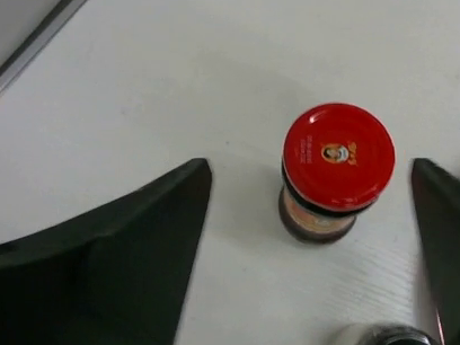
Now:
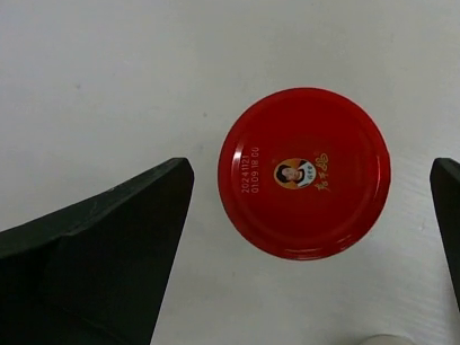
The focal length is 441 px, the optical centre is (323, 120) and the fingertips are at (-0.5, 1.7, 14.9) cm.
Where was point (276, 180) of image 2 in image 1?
[323, 157]
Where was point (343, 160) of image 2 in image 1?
[366, 148]
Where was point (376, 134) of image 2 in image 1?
[386, 135]
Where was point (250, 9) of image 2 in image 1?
[270, 68]
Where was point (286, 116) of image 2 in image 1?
[330, 118]
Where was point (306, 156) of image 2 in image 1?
[342, 143]
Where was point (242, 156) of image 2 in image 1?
[301, 139]
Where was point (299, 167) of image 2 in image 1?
[337, 149]
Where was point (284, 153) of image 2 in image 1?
[328, 140]
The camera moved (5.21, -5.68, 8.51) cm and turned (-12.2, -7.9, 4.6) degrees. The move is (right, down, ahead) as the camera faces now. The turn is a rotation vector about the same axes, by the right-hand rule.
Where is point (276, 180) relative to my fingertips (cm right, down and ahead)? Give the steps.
Match in image 1: (323, 157)
Lens distortion: small
Corrected for the turn = (323, 157) rotated by (12.2, 7.9, -4.6) degrees = (384, 60)
Parallax in y = 60 − 180 = -120 px
Pixels from centre = 60 − 120 = -60 px
Depth = (focal length × move down − pixels from centre × move ahead) / parallax = (441 × (-5.68) − (-60) × 8.51) / (-120) = (-2504.88 − (-510.6)) / (-120) = -1994.28 / (-120) = 16.6 cm
Right of the camera = (x − centre x) × depth / focal length = (276 − 323) × 16.6 / 441 = -1.8 cm
Down from the camera = (y − centre y) × depth / focal length = (180 − 120) × 16.6 / 441 = 2.3 cm
Offset = (right, down, depth) − fingertips = (-1.8, 2.3, 16.6) − (-0.5, 1.7, 14.9) = (-1.3, 0.6, 1.7) cm
Between the fingers? maybe
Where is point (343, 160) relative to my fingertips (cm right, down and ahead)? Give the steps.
Match in image 1: (366, 148)
Lens distortion: small
Corrected for the turn = (366, 148) rotated by (12.2, 7.9, -4.6) degrees = (428, 47)
Parallax in y = 47 − 160 = -113 px
Pixels from centre = 47 − 120 = -73 px
Depth = (focal length × move down − pixels from centre × move ahead) / parallax = (441 × (-5.68) − (-73) × 8.51) / (-113) = (-2504.88 − (-621.23)) / (-113) = -1883.65 / (-113) = 16.7 cm
Right of the camera = (x − centre x) × depth / focal length = (343 − 323) × 16.7 / 441 = 0.8 cm
Down from the camera = (y − centre y) × depth / focal length = (160 − 120) × 16.7 / 441 = 1.5 cm
Offset = (right, down, depth) − fingertips = (0.8, 1.5, 16.7) − (-0.5, 1.7, 14.9) = (1.3, -0.2, 1.8) cm
Between the fingers? maybe
